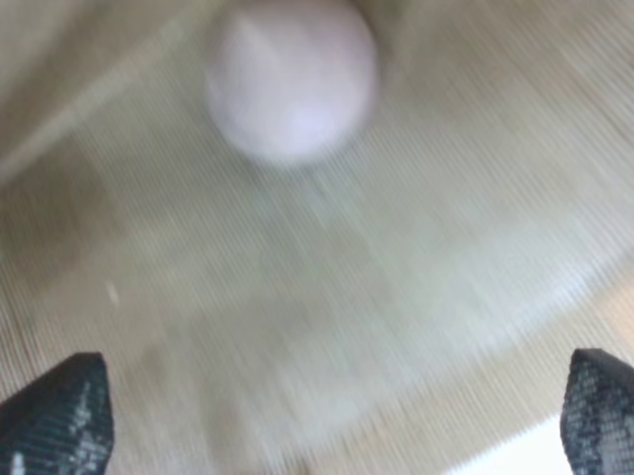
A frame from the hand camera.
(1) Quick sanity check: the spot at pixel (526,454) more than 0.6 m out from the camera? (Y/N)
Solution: N
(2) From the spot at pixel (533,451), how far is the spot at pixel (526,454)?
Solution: About 0.003 m apart.
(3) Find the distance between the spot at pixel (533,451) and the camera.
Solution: The depth is 0.239 m.
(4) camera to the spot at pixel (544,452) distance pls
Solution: Close to 0.239 m.
